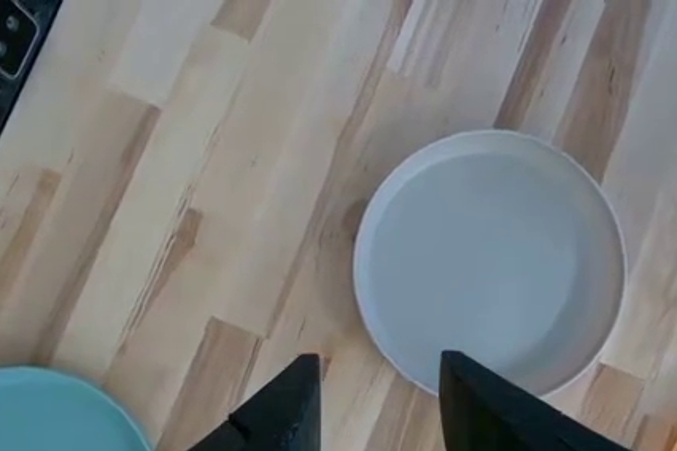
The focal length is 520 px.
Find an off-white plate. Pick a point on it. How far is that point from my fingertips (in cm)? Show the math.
Where the fingertips would meet: pixel (383, 375), depth ≈ 10.9 cm
Off-white plate: pixel (488, 264), depth ≈ 36.6 cm
Forward = object depth - fingertip depth = 36.6 - 10.9 = 25.7 cm
Right of the fingertips ≈ 9.9 cm
Down from the fingertips ≈ -3.4 cm
Total distance = √(forward² + right² + down²) = √(25.7² + 9.9² + (-3.4)²) = 27.7 cm
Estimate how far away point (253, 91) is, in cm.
36.4
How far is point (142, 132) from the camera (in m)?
0.36
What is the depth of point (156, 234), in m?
0.36
